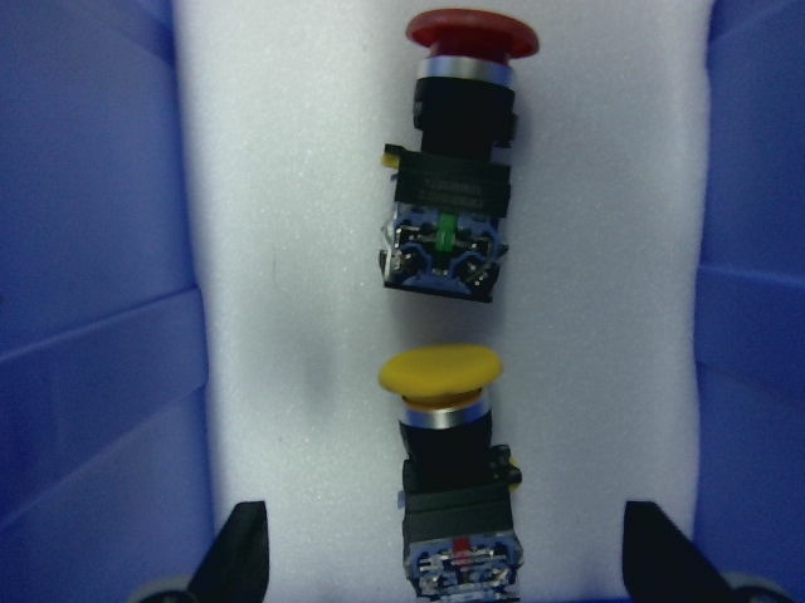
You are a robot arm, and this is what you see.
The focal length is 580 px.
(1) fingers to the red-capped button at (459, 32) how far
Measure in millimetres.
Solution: 130 mm
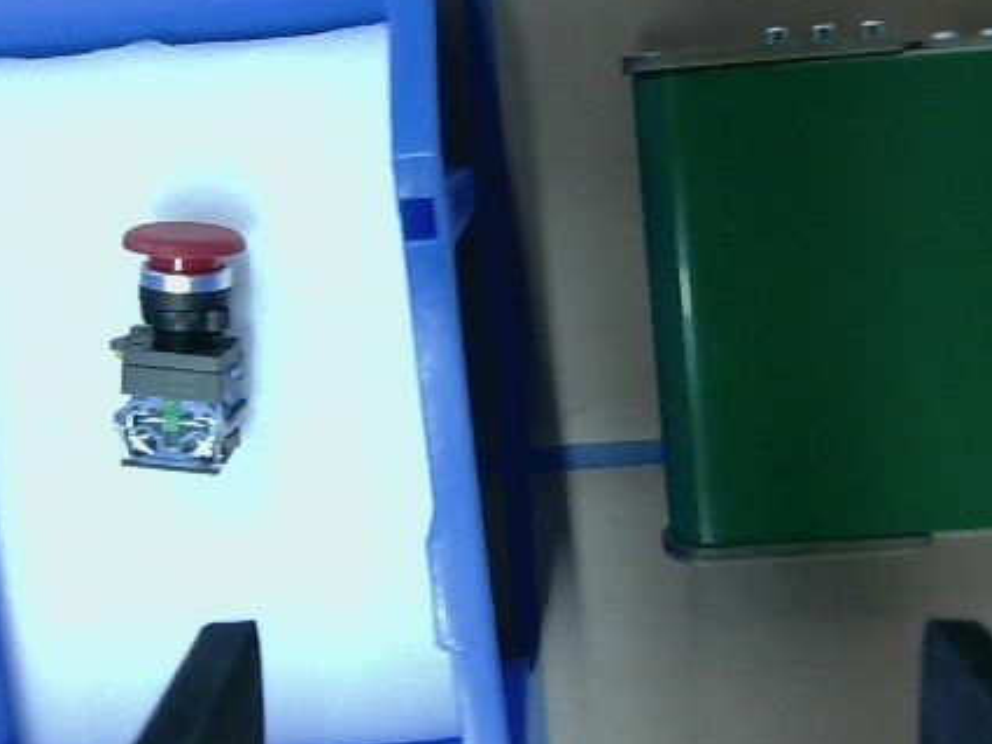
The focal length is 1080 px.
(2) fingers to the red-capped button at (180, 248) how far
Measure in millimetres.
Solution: 230 mm
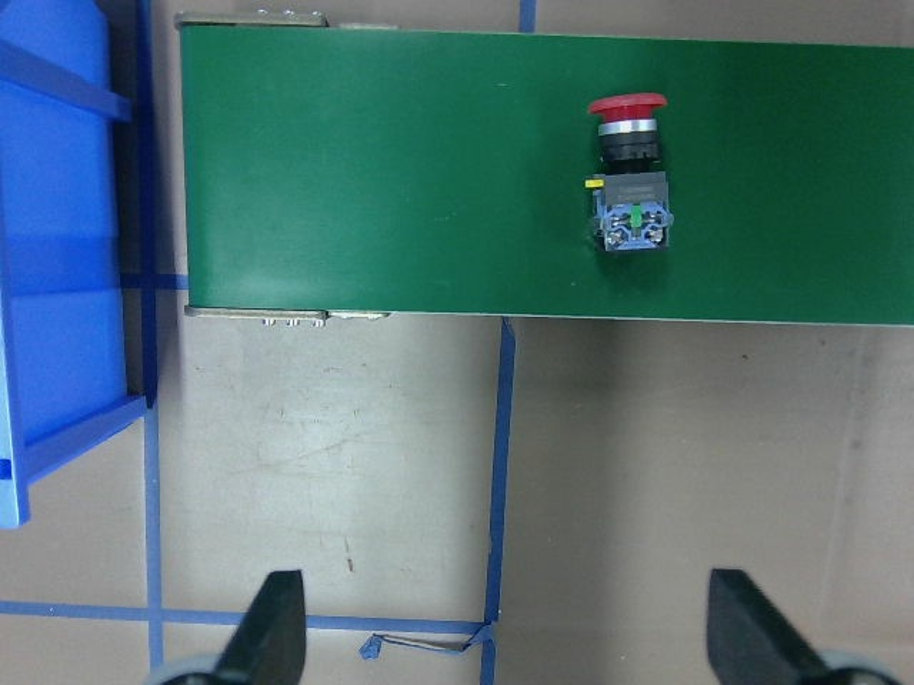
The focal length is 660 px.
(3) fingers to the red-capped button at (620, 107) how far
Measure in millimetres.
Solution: 267 mm
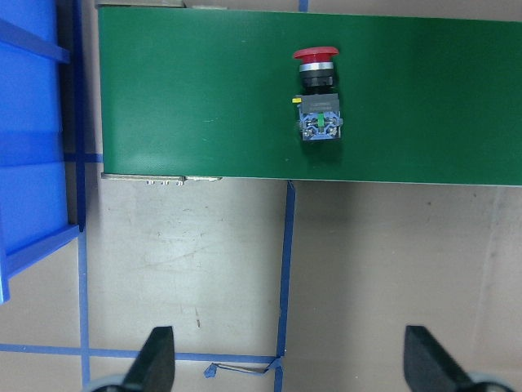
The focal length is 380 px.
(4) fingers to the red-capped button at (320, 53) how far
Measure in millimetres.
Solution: 264 mm
